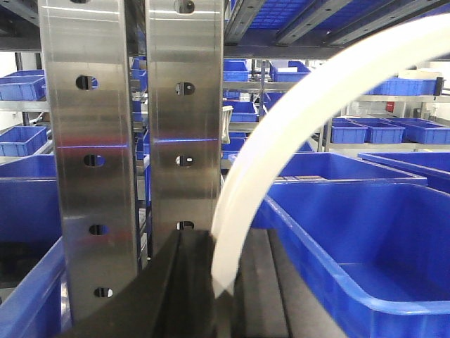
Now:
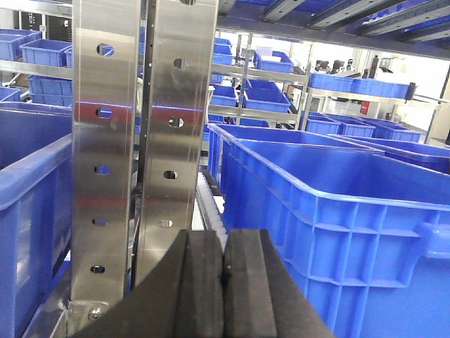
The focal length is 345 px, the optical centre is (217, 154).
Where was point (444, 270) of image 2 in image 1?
out of view
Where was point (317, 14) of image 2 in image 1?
[333, 32]
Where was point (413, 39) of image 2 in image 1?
hidden
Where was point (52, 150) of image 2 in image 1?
[48, 267]
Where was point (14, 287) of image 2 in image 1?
out of view
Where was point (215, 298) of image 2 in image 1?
on the gripper
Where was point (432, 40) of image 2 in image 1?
out of view
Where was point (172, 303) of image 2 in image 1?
on the gripper
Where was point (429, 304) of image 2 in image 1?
out of view
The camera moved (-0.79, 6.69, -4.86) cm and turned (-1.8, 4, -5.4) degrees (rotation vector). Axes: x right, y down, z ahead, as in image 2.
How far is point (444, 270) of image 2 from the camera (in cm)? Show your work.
Match in image 1: out of view, so can't triangulate
Depth by eye ≈ 31.5 cm
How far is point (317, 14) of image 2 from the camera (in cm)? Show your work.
Match in image 1: (333, 32)
Lens distortion: small
With the camera's turn undone = (333, 32) rotated by (1.8, -4, 5.4) degrees = (319, 33)
Disparity in y = 33 - 14 = 19 px
Pixels from centre = 33 - 154 = -121 px
Depth = (focal length * move down - pixels from centre * move ahead) / disparity = (345 * 6.69 - (-121) * (-4.86)) / 19 = (2308.05 - 588.06) / 19 = 1719.99 / 19 = 90.5 cm
